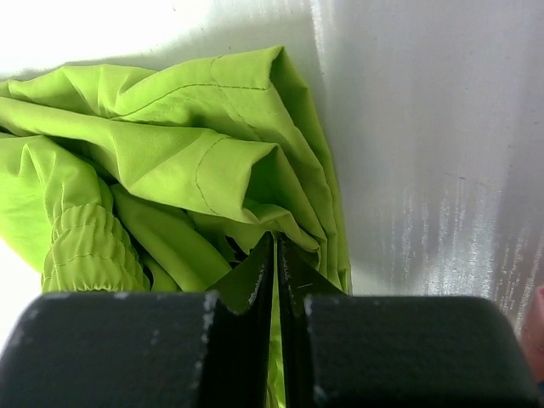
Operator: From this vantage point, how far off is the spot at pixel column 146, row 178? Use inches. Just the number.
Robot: 4.6
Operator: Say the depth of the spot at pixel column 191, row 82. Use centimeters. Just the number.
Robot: 10.3
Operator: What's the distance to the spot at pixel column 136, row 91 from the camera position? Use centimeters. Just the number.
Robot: 11.7
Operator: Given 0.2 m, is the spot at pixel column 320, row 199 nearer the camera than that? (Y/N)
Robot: Y
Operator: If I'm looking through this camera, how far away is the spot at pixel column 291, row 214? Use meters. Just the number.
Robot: 0.116
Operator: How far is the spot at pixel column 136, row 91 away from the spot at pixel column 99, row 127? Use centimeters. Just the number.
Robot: 2.4
